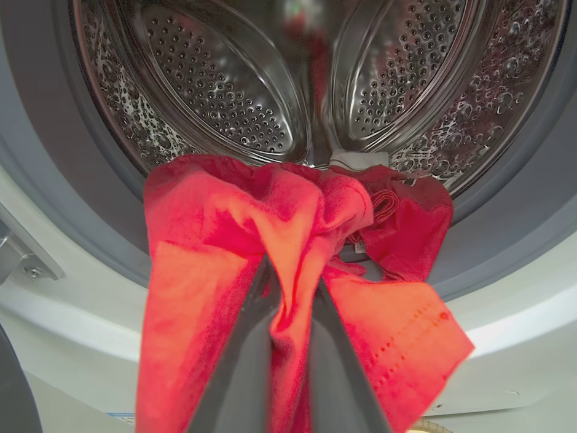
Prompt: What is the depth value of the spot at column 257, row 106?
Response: That's 19.5in.

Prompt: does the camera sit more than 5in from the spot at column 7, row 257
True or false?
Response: true

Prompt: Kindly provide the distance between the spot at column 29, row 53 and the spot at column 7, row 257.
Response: About 4.6in, straight-line.

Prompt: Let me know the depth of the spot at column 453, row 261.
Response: 8.1in.

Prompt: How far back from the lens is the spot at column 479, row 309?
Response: Depth: 8.7in.

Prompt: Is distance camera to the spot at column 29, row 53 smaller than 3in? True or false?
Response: false

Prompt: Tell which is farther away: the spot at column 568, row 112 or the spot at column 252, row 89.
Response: The spot at column 252, row 89 is further away.

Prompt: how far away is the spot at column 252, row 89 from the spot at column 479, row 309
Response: Somewhere around 16.6in.

